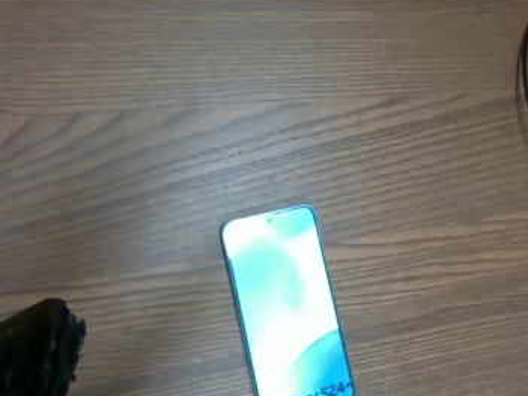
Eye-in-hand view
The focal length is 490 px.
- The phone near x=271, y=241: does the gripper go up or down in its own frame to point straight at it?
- Shift down.
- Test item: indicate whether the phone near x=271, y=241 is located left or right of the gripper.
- Going by the photo, left.
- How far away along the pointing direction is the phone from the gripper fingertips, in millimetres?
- 241 mm forward.
